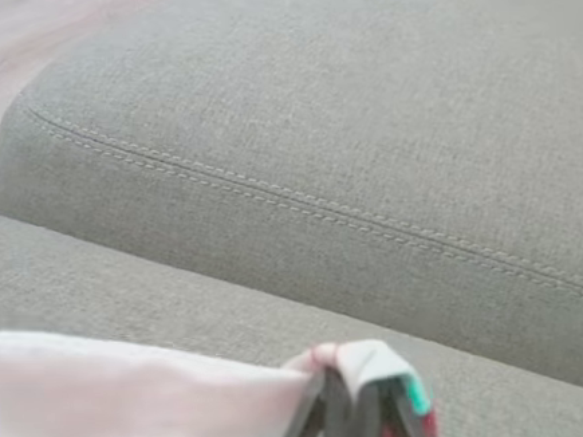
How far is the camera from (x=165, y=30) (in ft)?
1.592

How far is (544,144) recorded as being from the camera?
405mm

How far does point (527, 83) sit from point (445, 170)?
0.136m

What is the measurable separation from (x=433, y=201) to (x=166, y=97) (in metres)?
0.171

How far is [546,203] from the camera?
366 millimetres

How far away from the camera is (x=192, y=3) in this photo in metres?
0.539

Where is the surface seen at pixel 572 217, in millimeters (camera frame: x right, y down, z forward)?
(155, -1, 359)

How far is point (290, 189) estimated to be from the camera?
0.377 meters

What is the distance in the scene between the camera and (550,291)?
342 millimetres

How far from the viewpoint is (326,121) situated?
0.404 m

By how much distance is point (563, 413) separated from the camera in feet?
0.665

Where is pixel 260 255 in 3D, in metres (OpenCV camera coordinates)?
(-0.017, 0.021, 0.380)

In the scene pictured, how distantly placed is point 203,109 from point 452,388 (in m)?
0.255

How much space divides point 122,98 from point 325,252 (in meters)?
0.156

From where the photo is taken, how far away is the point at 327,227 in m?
0.369

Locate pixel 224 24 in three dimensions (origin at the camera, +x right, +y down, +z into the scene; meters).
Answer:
(-0.045, -0.133, 0.496)

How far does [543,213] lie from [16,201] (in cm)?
31.7

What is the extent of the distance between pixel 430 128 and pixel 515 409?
23.4 cm
